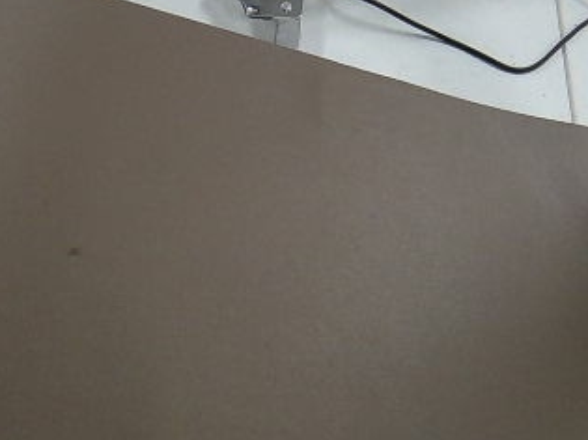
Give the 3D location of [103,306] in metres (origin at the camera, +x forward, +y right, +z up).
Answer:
(0.274, -0.061, -0.028)

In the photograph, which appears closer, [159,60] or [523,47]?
[159,60]

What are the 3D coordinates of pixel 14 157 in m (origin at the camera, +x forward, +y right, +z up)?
(0.291, -0.095, 0.021)

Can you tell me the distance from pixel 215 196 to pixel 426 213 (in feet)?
0.279

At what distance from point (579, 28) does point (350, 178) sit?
0.351 metres

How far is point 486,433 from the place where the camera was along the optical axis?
11.73 inches

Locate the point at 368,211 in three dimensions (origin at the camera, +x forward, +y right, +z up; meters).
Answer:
(0.331, 0.028, 0.003)

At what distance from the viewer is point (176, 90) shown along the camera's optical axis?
0.329 m

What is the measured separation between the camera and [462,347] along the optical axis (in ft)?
1.027

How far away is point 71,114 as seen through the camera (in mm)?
308

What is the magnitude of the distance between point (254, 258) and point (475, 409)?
0.302 ft

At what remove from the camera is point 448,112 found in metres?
0.372

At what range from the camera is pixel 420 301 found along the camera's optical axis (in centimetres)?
31.8

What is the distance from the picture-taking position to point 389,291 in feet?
1.033

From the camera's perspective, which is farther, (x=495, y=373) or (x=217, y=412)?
(x=495, y=373)

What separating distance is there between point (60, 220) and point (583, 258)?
0.679 feet

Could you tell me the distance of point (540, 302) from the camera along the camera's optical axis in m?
0.336

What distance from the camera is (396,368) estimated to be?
300 mm

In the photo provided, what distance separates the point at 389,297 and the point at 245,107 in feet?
0.302

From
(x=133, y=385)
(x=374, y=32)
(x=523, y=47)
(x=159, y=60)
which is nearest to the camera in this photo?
(x=133, y=385)

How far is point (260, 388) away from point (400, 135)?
5.13 inches

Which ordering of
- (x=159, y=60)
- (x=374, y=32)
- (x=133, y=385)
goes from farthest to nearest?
1. (x=374, y=32)
2. (x=159, y=60)
3. (x=133, y=385)

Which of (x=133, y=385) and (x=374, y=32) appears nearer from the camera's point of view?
(x=133, y=385)
